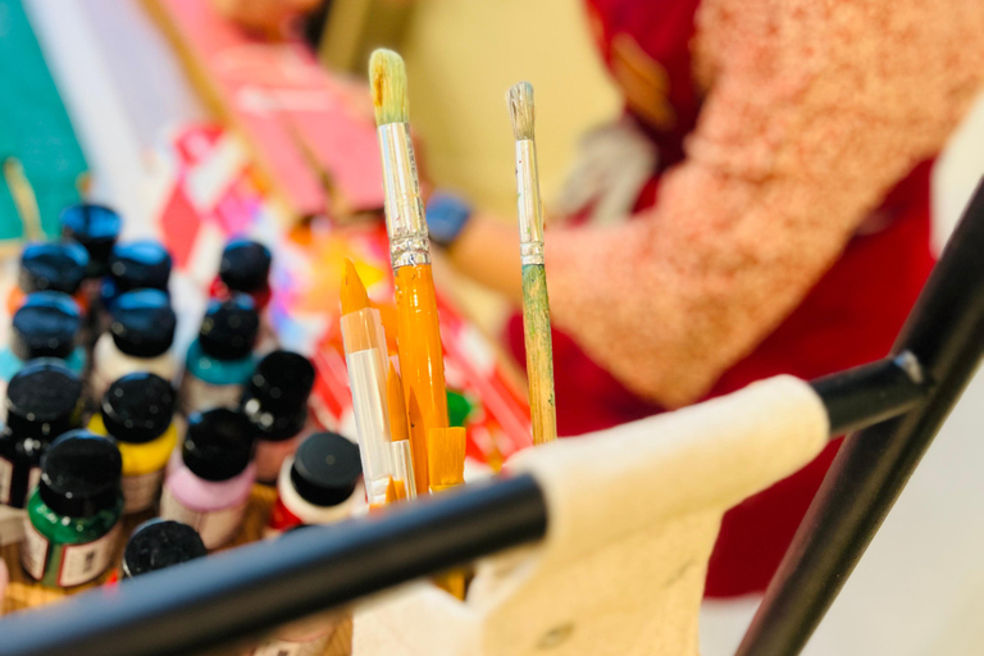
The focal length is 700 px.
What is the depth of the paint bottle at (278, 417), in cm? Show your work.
Opposite edges: (300, 354), (258, 480)
Physical size ≈ 8.0 cm
Size in pixels = √((300 − 258)² + (480 − 354)²) = 133 px
Depth = focal length × physical size / size in pixels = 700 × 8.0 / 133 = 42.1 cm
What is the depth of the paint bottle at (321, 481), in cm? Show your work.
Opposite edges: (316, 431), (315, 524)
Physical size ≈ 4.9 cm
Size in pixels = √((316 − 315)² + (524 − 431)²) = 93 px
Depth = focal length × physical size / size in pixels = 700 × 4.9 / 93 = 36.9 cm
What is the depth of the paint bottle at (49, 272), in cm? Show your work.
Opposite edges: (18, 268), (88, 268)
Physical size ≈ 4.5 cm
Size in pixels = 88 − 18 = 70 px
Depth = focal length × physical size / size in pixels = 700 × 4.5 / 70 = 45.0 cm
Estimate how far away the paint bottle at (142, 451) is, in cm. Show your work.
Opposite edges: (133, 373), (133, 514)
Physical size ≈ 7.8 cm
Size in pixels = 514 − 373 = 141 px
Depth = focal length × physical size / size in pixels = 700 × 7.8 / 141 = 38.7 cm
